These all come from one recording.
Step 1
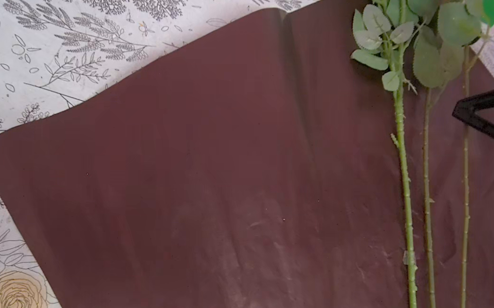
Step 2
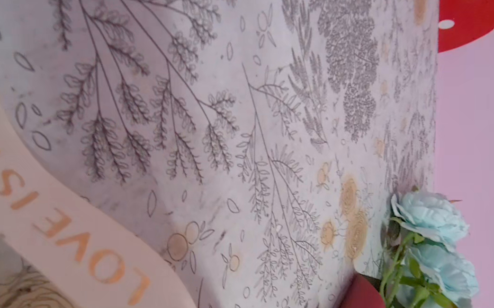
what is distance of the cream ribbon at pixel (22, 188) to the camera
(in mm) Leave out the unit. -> 86
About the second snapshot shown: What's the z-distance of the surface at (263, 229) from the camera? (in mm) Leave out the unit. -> 186
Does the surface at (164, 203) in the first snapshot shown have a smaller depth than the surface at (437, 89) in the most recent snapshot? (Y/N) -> Y
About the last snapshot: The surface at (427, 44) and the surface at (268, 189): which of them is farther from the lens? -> surface at (427, 44)
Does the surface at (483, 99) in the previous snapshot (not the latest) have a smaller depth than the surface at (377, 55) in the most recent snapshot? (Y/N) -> N
